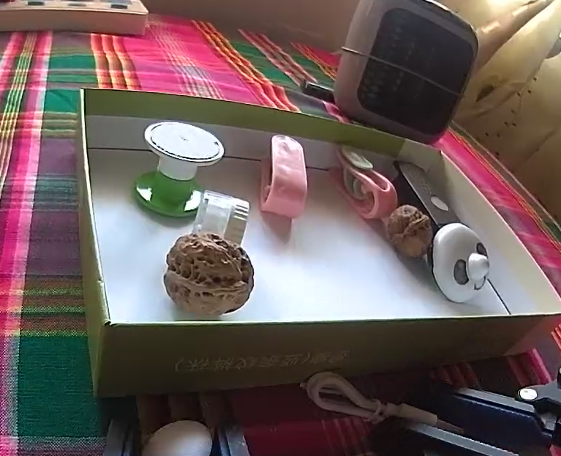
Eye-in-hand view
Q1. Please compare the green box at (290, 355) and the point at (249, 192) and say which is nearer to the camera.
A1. the green box at (290, 355)

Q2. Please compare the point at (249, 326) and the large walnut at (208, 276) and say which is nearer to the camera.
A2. the point at (249, 326)

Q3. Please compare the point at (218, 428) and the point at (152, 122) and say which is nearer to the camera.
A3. the point at (218, 428)

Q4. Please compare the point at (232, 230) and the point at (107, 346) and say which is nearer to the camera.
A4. the point at (107, 346)

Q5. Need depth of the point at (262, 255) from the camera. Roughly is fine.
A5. 8 inches

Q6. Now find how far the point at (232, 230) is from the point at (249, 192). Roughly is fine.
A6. 3 inches

